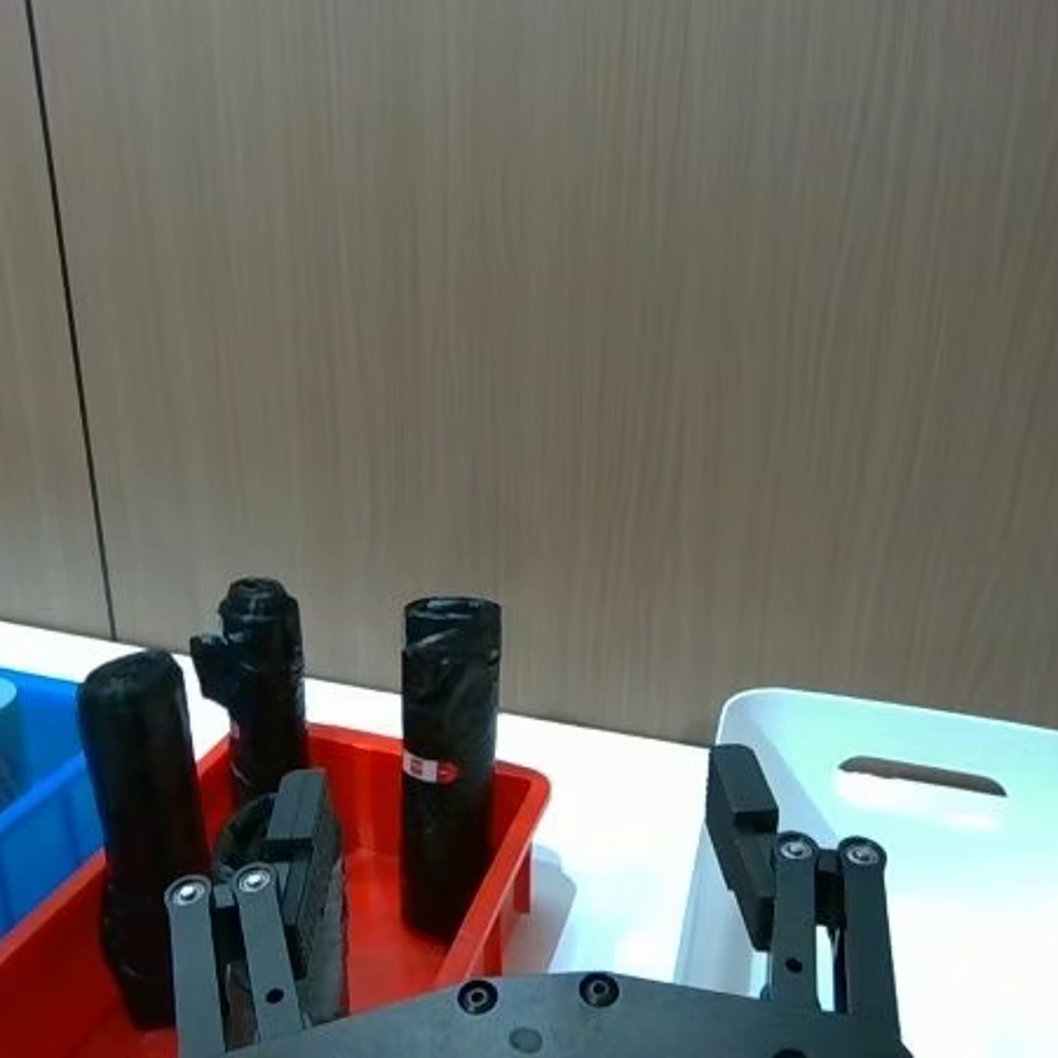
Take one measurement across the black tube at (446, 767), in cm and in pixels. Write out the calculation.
Physical size ~ 4.1 cm
Opposite edges: (404, 767), (491, 767)
Size in pixels = 491 - 404 = 87 px
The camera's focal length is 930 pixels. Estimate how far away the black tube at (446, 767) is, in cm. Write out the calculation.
Depth = focal length * physical size / size in pixels = 930 * 4.1 / 87 = 43.8 cm
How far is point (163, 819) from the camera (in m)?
0.371
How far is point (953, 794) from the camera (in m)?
0.442
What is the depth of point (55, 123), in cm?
62.1
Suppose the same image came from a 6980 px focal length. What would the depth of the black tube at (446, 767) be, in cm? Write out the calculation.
Depth = focal length * physical size / size in pixels = 6980 * 4.1 / 87 = 328.9 cm
